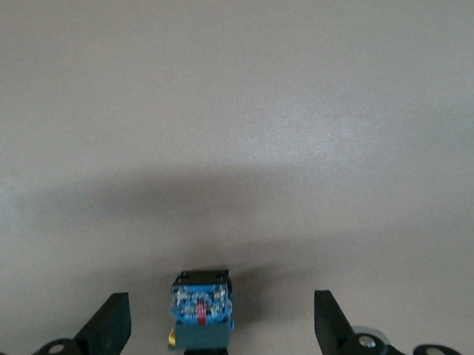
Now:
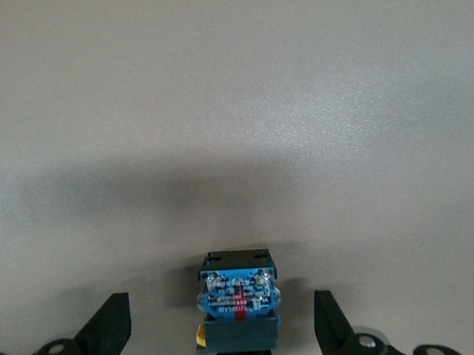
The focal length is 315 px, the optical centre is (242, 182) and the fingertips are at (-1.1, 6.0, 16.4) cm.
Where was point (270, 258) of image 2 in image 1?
[228, 277]
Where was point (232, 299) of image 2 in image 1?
[195, 308]
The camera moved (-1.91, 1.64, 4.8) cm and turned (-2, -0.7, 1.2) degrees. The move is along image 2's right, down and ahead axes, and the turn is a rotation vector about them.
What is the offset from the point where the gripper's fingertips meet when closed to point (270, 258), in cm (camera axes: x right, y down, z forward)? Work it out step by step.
Same point in image 1: (228, 277)
Lens distortion: small
With the camera's turn undone = (228, 277) rotated by (2, 0.7, -1.2) degrees = (234, 265)
Parallax in x = 234 - 270 = -36 px
Pixels from centre = 234 - 242 = -8 px
Depth = (focal length * move right - pixels from centre * move ahead) / parallax = (315 * (-1.91) - (-8) * 4.8) / (-36) = (-601.65 - (-38.4)) / (-36) = -563.25 / (-36) = 15.6 cm
Right of the camera = (x - centre x) * depth / focal length = (270 - 242) * 15.6 / 315 = 1.4 cm
Down from the camera = (y - centre y) * depth / focal length = (258 - 182) * 15.6 / 315 = 3.8 cm
Offset = (right, down, depth) - fingertips = (1.4, 3.8, 15.6) - (-1.1, 6.0, 16.4) = (2.5, -2.2, -0.8) cm
Would closing now pinch that exact spot? no
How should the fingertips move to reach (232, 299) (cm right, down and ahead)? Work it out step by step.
Same point in image 1: (195, 308)
Lens distortion: small
With the camera's turn undone = (195, 308) rotated by (2, 0.7, -1.2) degrees = (202, 296)
Parallax in x = 202 - 232 = -30 px
Pixels from centre = 202 - 242 = -40 px
Depth = (focal length * move right - pixels from centre * move ahead) / parallax = (315 * (-1.91) - (-40) * 4.8) / (-30) = (-601.65 - (-192)) / (-30) = -409.65 / (-30) = 13.7 cm
Right of the camera = (x - centre x) * depth / focal length = (232 - 242) * 13.7 / 315 = -0.4 cm
Down from the camera = (y - centre y) * depth / focal length = (299 - 182) * 13.7 / 315 = 5.1 cm
Offset = (right, down, depth) - fingertips = (-0.4, 5.1, 13.7) - (-1.1, 6.0, 16.4) = (0.7, -0.9, -2.7) cm
Would closing now pinch that exact spot? maybe
